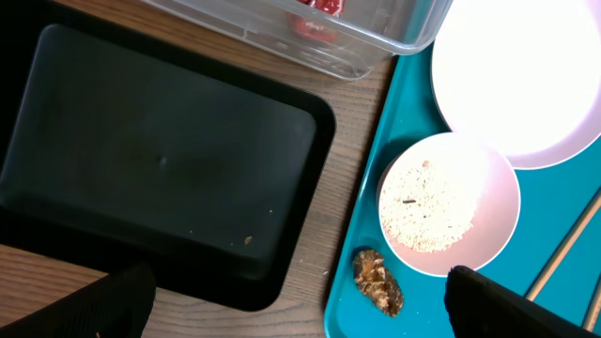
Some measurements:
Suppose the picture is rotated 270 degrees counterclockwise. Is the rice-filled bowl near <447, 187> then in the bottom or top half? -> bottom
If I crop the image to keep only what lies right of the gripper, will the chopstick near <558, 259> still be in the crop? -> yes
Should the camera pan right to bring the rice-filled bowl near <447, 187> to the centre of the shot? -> yes
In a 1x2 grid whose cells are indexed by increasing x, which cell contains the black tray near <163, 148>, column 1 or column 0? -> column 0
